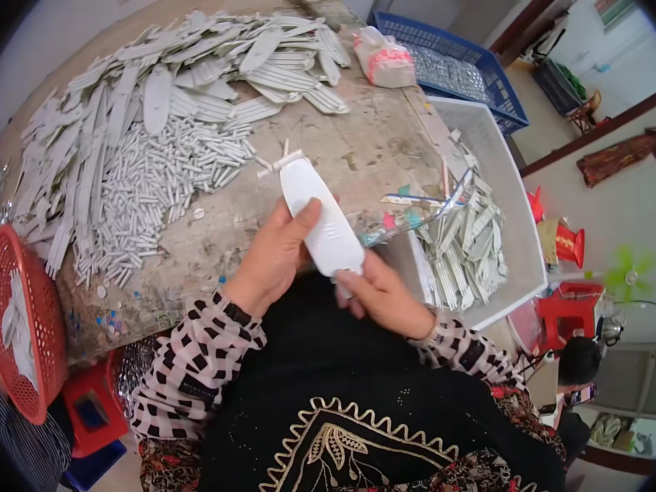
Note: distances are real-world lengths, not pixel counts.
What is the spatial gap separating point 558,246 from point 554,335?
62.4cm

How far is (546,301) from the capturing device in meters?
1.26

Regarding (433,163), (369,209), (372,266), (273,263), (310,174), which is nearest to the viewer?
(273,263)

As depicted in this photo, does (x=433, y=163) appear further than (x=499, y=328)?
No

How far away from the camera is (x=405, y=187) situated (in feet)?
1.34

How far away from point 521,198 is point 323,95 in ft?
3.06

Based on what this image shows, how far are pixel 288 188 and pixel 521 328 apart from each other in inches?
73.82

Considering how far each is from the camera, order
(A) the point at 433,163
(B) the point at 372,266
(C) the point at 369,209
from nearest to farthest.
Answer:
(B) the point at 372,266 < (C) the point at 369,209 < (A) the point at 433,163

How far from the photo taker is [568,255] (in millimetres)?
1106

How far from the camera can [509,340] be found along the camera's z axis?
124.8 centimetres

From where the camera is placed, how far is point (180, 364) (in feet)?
0.67

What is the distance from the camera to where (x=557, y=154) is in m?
1.20

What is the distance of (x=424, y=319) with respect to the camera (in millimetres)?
269

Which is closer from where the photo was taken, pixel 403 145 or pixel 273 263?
pixel 273 263

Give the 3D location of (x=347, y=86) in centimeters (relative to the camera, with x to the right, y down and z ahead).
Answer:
(3.6, -32.3, 43.6)

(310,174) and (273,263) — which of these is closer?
(273,263)

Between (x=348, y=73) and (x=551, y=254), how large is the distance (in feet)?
5.46

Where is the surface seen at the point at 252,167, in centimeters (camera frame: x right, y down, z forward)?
(-12.0, -12.5, 37.5)

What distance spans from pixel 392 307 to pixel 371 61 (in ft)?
1.46

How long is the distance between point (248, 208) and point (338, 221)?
6.49 inches

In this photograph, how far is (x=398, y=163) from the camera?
415 millimetres

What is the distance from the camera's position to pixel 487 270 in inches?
33.53

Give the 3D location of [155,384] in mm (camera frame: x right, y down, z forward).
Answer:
(-186, 147, 192)
